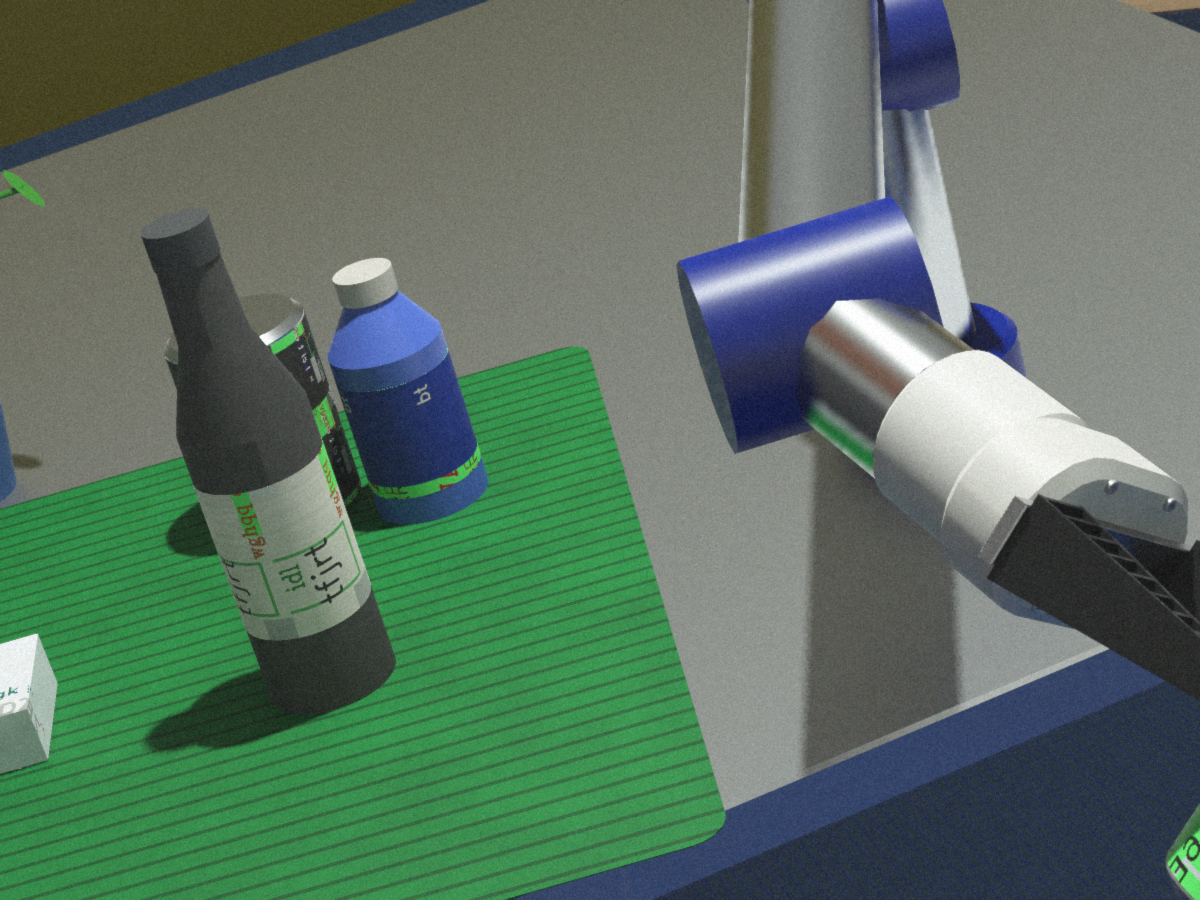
object length the bottle near <266, 486>	24 cm
the bottle near <266, 486> - width	6 cm
